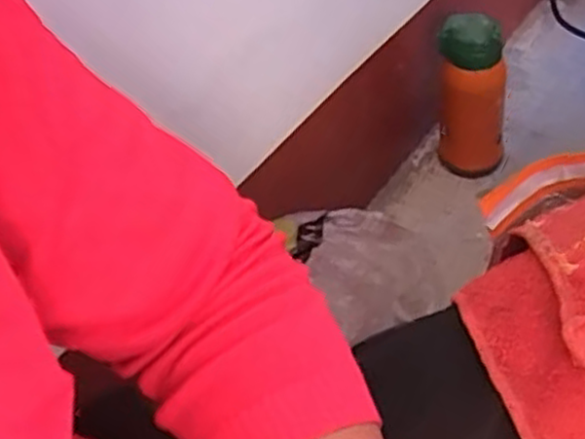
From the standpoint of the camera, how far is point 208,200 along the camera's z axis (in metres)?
0.309

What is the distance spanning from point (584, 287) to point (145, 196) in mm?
176

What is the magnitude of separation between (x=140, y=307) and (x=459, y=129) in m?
0.664

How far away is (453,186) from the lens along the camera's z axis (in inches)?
35.73

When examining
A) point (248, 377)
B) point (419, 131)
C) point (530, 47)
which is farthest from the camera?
point (530, 47)

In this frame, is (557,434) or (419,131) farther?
(419,131)

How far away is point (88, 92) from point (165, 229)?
0.055 meters

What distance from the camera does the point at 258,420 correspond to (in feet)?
0.914

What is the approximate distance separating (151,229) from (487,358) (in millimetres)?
148

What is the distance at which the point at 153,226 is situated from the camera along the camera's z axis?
0.285 m

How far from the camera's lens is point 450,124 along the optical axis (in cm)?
89.2

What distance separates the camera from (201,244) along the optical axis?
301mm

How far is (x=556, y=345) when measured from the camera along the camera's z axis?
0.300 meters

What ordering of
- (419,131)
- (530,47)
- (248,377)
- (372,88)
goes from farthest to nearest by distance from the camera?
(530,47)
(419,131)
(372,88)
(248,377)

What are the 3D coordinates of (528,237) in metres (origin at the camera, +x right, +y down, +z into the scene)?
(0.113, 0.009, 0.347)

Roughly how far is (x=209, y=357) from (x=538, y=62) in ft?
2.943

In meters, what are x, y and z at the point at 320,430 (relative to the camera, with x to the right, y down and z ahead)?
(0.011, 0.077, 0.280)

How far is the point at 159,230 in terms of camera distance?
11.32 inches

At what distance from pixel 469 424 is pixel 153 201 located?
16.2 centimetres

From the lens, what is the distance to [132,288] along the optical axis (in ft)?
0.924

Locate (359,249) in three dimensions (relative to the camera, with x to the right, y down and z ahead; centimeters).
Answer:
(5.7, 2.5, 62.8)

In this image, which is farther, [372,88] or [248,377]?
[372,88]

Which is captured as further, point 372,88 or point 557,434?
point 372,88
